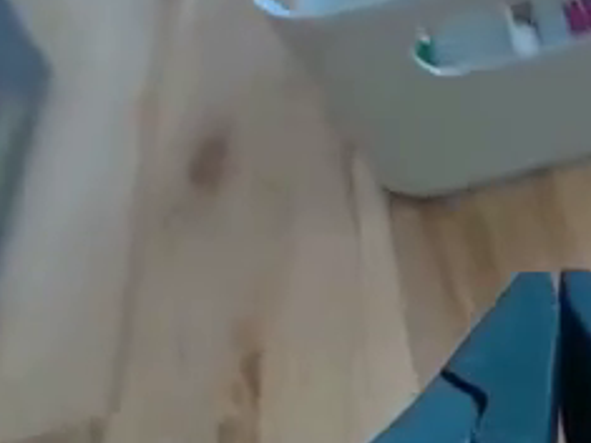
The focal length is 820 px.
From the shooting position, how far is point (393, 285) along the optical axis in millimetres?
247

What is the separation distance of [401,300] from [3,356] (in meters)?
0.138

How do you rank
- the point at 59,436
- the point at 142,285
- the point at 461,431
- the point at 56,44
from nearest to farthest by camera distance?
1. the point at 461,431
2. the point at 59,436
3. the point at 142,285
4. the point at 56,44

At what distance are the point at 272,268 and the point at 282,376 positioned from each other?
42 mm

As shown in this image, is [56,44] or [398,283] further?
[56,44]

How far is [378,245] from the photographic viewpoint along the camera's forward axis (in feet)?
0.855

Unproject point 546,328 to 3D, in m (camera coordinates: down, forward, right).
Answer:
(0.011, 0.083, 0.026)

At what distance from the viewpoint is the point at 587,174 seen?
0.796ft

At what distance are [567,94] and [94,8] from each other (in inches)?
11.89

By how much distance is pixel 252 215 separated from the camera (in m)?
0.296

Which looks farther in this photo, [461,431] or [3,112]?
[3,112]

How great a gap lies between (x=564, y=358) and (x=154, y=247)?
0.235 metres

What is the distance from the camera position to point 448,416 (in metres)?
0.066

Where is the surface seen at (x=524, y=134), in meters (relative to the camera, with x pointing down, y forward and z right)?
(-0.026, 0.239, 0.069)

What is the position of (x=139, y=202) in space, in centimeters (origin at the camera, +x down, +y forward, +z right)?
(-0.8, 32.6, -5.6)

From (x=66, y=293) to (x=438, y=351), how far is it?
14.2 centimetres

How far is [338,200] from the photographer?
28.2cm

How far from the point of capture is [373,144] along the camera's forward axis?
0.245 m

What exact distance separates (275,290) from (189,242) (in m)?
0.046

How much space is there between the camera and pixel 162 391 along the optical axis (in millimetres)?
260

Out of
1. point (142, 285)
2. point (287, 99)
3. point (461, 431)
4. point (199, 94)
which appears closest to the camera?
point (461, 431)

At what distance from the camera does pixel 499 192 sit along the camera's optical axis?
0.254 m

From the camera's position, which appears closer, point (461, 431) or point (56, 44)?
point (461, 431)
